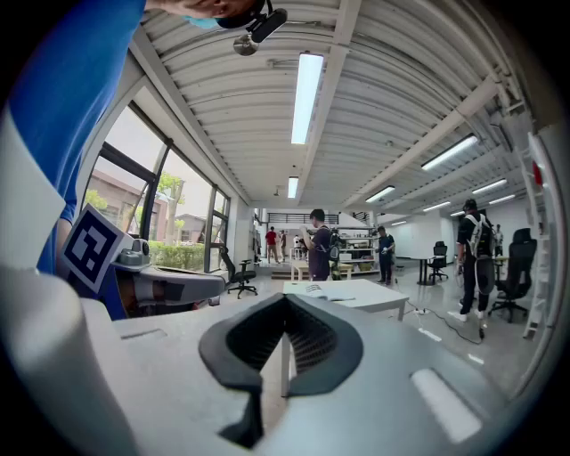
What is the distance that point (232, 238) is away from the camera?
3.816m

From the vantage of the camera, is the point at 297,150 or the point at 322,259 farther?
the point at 297,150

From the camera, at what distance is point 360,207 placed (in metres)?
4.837

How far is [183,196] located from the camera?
209.1cm

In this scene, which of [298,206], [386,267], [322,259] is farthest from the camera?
[298,206]

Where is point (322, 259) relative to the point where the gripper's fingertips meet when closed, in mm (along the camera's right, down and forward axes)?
(462, 344, 1521)

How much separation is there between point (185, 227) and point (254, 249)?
2.570 metres

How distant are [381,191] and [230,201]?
437.6 cm

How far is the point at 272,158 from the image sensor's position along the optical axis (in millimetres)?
2596

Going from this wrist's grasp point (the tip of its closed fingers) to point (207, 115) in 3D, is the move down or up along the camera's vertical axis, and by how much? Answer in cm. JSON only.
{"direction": "up", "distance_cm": 167.2}

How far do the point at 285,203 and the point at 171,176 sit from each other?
384.8cm

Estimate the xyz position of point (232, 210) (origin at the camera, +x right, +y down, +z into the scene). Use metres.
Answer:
(-1.648, -0.534, 3.927)

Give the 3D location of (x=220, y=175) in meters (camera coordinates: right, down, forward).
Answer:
(-1.497, -1.181, 2.741)

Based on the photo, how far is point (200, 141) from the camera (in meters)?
1.709

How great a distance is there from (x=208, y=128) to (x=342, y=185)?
3.558 metres

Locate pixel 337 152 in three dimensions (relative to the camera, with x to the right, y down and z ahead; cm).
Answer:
(100.1, -147.0, 231.9)

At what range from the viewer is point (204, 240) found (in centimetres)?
284.4

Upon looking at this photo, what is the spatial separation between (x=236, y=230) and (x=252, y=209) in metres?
1.822

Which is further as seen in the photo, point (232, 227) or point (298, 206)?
point (298, 206)

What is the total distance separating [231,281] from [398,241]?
6.552 metres

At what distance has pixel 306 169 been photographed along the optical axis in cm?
271.1

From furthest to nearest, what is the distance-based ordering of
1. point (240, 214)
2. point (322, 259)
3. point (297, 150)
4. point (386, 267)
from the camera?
point (240, 214) > point (386, 267) > point (297, 150) > point (322, 259)

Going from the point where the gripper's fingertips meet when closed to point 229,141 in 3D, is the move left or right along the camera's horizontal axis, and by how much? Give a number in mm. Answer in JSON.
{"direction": "left", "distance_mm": 1006}

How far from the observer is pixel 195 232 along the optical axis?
2534 mm

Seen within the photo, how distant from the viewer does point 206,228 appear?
2868mm

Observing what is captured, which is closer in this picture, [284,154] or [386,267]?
[284,154]

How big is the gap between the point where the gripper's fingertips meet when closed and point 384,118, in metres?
2.510
